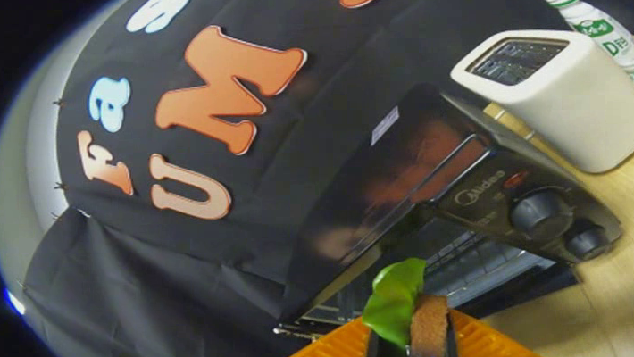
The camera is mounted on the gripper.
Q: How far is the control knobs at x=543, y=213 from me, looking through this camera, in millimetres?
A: That's 111 mm.
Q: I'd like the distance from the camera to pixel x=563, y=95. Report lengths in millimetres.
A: Around 156 mm.
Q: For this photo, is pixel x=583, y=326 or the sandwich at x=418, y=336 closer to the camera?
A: The sandwich at x=418, y=336 is nearer the lens.
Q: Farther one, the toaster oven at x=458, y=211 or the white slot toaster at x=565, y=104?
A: The white slot toaster is more distant.
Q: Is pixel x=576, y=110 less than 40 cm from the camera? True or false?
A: true
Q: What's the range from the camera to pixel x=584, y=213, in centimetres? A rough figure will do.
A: It's about 12 cm away.
